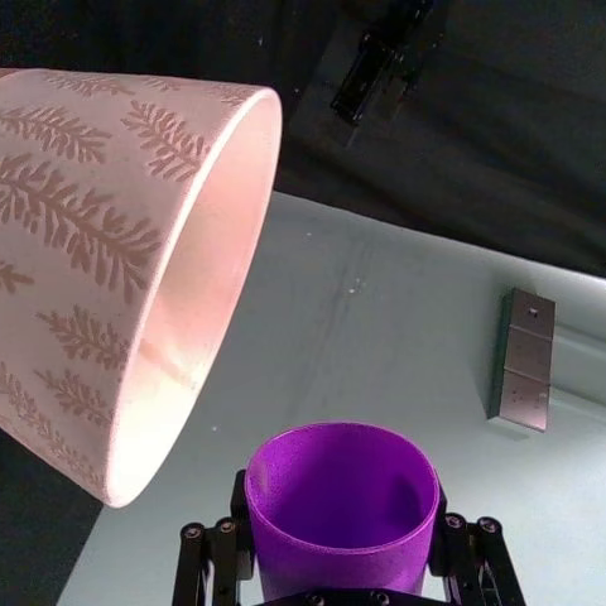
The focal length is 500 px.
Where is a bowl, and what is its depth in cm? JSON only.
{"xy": [89, 265], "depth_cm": 9.9}
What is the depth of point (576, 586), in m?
0.750
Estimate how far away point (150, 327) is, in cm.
20.9
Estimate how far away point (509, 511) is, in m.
0.783
